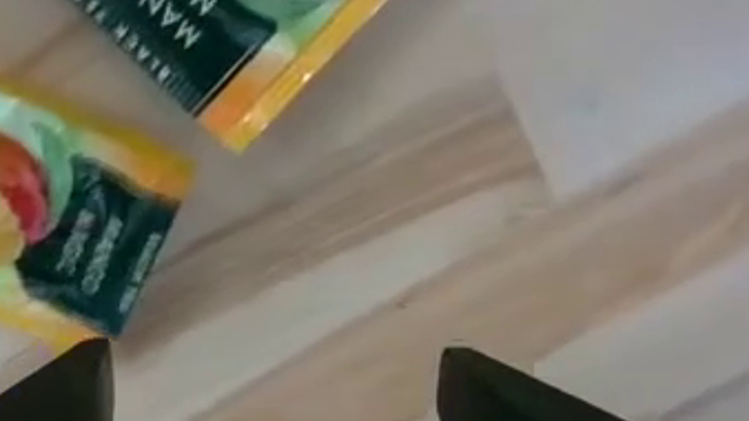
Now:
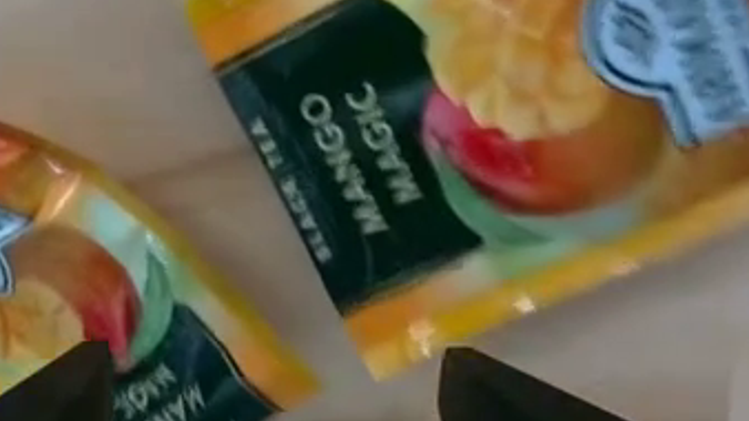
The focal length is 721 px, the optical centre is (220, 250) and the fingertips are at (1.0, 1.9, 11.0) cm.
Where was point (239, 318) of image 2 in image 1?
[121, 143]
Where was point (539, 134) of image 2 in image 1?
out of view
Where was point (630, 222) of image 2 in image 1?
out of view
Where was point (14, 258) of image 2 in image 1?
out of view
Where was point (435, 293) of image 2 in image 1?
[257, 75]
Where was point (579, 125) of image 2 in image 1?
out of view
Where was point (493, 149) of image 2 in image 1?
out of view
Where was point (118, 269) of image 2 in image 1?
[16, 144]
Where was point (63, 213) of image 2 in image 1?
out of view
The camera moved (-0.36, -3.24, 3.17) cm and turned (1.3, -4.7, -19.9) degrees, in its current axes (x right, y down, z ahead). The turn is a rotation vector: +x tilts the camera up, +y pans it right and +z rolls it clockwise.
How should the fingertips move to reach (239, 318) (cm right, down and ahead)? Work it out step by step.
Same point in image 1: (121, 143)
Lens distortion: small
Corrected for the turn = (121, 143) rotated by (-1.3, 4.7, 19.9) degrees = (219, 143)
Parallax in y = 143 - 318 = -175 px
Pixels from centre = 143 - 250 = -107 px
Depth = (focal length * move down - pixels from centre * move ahead) / parallax = (721 * (-3.24) - (-107) * 3.17) / (-175) = (-2336.04 - (-339.19)) / (-175) = -1996.85 / (-175) = 11.4 cm
Right of the camera = (x - centre x) * depth / focal length = (239 - 220) * 11.4 / 721 = 0.3 cm
Down from the camera = (y - centre y) * depth / focal length = (318 - 250) * 11.4 / 721 = 1.1 cm
Offset = (right, down, depth) - fingertips = (0.3, 1.1, 11.4) - (1.0, 1.9, 11.0) = (-0.7, -0.8, 0.4) cm
Would closing now pinch that exact spot? maybe
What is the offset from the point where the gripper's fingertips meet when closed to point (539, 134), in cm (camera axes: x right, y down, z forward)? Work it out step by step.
Same point in image 1: out of view, so can't triangulate
Depth by eye: about 9.9 cm
Right of the camera = (x - centre x) * depth / focal length = (539 - 220) * 9.9 / 721 = 4.4 cm
Down from the camera = (y - centre y) * depth / focal length = (134 - 250) * 9.9 / 721 = -1.6 cm
Offset = (right, down, depth) - fingertips = (4.4, -1.6, 9.9) - (1.0, 1.9, 11.0) = (3.4, -3.5, -1.1) cm
Would closing now pinch that exact spot? no
